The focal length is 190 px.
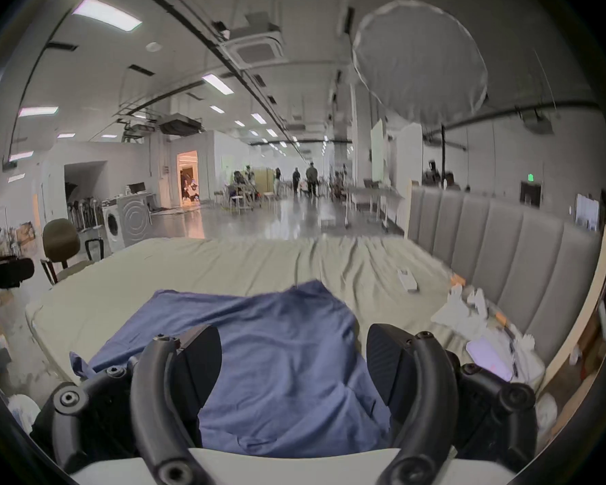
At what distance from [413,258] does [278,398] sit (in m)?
0.84

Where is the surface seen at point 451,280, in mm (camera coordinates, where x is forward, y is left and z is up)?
(631, -604, -154)

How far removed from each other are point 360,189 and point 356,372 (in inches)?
134.59

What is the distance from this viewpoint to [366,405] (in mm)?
247

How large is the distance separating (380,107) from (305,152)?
11.663ft

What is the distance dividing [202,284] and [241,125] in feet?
27.51

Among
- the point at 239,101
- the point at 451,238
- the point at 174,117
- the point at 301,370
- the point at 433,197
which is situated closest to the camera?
the point at 301,370

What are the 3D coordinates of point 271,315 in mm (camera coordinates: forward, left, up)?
(496, 84, -199)

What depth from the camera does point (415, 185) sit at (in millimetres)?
1060

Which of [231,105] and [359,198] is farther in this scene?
[231,105]

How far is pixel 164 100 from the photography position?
484.3 centimetres

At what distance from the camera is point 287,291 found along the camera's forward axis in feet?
1.82

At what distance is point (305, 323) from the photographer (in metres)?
0.48

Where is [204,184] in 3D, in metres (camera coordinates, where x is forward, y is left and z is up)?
(6.710, 3.839, 2.292)

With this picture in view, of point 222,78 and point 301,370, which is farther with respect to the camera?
point 222,78

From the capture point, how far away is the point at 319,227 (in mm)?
3580

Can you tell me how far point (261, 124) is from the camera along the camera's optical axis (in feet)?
23.17

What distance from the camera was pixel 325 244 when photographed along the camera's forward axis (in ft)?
3.52

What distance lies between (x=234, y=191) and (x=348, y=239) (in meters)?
5.99

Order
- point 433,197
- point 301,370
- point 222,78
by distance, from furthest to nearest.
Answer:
point 222,78, point 433,197, point 301,370

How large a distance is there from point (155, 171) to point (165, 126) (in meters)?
1.86

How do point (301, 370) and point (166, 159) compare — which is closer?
point (301, 370)

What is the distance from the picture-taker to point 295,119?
7.34 meters
